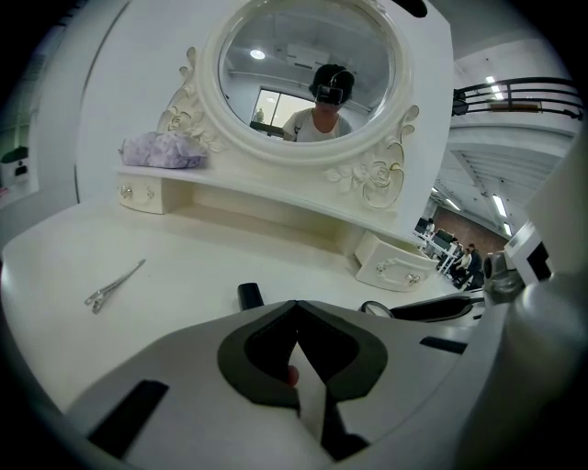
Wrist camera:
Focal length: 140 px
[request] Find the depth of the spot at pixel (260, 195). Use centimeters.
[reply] 20.4cm, roughly.
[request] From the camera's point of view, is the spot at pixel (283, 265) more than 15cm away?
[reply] yes
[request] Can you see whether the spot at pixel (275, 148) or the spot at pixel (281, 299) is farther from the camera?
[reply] The spot at pixel (275, 148), I'd say.
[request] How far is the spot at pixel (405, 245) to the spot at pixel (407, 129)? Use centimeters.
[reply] Somewhere around 29.1cm.
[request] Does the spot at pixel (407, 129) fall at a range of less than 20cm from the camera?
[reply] no
